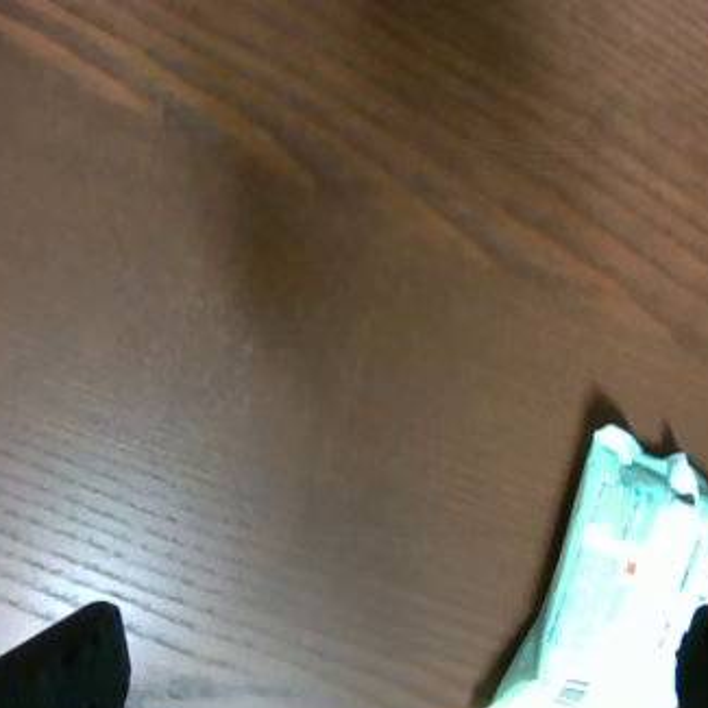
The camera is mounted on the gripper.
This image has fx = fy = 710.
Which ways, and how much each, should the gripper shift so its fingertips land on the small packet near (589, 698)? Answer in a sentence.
You'd move 8 cm right, 16 cm down and 13 cm forward.
